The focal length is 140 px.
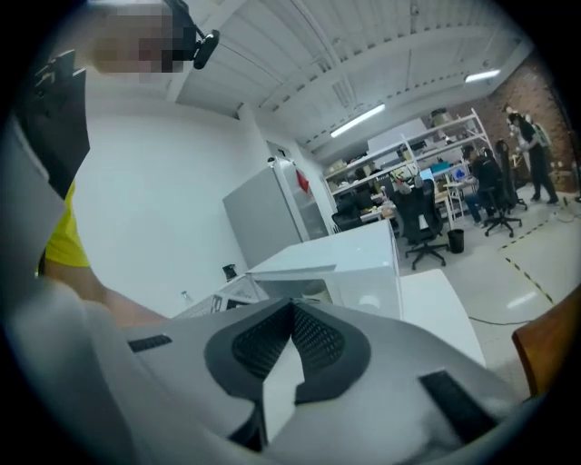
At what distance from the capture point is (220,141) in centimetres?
121.5

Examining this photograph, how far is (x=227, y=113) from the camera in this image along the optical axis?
143.9 centimetres

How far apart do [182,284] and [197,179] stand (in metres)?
0.808

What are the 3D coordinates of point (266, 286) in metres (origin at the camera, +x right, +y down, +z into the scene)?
(-0.093, 0.205, 0.480)

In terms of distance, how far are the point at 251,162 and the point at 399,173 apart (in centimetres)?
165.6

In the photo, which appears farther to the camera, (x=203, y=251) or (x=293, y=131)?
(x=293, y=131)

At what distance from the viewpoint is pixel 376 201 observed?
2.649m

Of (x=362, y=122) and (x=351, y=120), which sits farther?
(x=362, y=122)

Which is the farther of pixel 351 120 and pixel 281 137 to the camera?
pixel 351 120

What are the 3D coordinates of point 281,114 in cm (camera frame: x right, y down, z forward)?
(-15.8, -188.0, 183.4)

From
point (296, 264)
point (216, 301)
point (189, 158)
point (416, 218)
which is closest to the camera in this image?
point (216, 301)

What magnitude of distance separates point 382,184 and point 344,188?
0.987 m

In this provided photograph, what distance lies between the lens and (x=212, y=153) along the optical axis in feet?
3.677

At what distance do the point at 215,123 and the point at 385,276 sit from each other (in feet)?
6.333

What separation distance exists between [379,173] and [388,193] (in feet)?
2.069

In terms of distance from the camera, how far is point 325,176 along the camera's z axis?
10.184 feet

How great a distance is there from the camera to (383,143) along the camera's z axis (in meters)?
2.939

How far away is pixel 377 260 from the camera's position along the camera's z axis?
7.57 inches

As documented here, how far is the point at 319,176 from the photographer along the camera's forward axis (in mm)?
3125

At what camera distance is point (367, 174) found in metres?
2.812

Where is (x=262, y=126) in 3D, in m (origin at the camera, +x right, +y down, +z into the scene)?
(-0.368, -1.331, 1.489)

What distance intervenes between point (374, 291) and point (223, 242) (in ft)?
3.483

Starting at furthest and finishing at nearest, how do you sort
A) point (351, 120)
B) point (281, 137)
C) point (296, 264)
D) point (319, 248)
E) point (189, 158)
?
1. point (351, 120)
2. point (281, 137)
3. point (189, 158)
4. point (319, 248)
5. point (296, 264)
